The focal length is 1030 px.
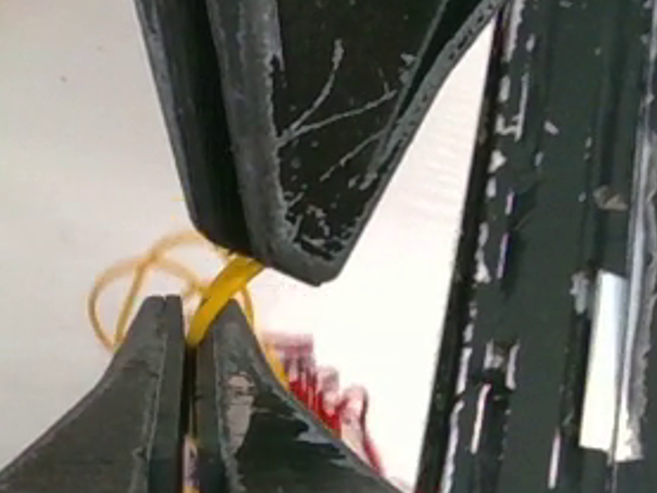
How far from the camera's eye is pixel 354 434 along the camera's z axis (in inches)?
15.26

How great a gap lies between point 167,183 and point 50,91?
64 millimetres

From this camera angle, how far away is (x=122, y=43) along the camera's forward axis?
42.3 centimetres

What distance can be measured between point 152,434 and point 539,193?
35.2 centimetres

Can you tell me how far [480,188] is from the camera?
16.82 inches

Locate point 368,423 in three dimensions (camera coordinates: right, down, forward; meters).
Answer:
(0.013, 0.065, 0.390)

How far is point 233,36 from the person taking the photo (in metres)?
0.101

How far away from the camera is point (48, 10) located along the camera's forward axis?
424 mm

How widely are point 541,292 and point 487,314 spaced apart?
24mm

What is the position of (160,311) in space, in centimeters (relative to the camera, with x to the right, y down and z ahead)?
(-2.2, 0.8, 13.3)

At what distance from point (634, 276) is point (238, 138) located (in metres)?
0.339

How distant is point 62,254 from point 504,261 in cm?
17.3

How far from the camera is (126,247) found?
396 millimetres

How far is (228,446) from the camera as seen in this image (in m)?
0.091

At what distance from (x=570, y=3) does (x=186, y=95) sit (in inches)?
14.68

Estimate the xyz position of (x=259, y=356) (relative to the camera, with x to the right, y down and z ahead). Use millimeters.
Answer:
(-8, 12, 118)

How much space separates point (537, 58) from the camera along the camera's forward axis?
1.472 ft

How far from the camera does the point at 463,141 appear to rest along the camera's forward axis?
43.2 cm

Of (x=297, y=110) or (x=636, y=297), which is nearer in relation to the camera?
(x=297, y=110)
